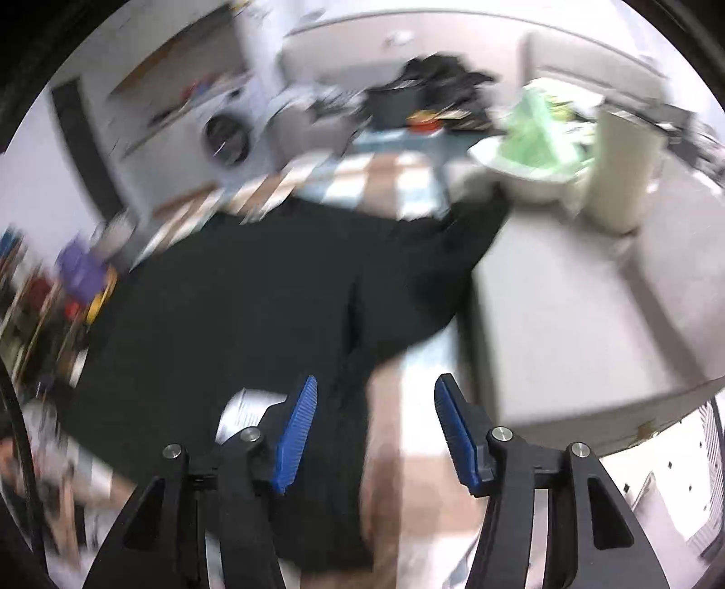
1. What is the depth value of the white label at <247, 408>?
22.0 cm.
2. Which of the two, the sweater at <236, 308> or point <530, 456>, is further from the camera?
The sweater at <236, 308>.
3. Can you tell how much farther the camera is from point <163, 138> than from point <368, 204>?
143.4 cm.
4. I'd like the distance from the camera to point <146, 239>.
213.3 cm.
